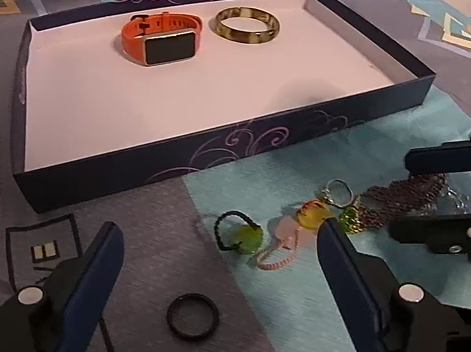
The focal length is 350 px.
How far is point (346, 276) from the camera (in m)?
0.087
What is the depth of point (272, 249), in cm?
16.3
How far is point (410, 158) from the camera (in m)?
0.188
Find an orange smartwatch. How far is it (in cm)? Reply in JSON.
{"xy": [161, 39], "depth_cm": 25.2}
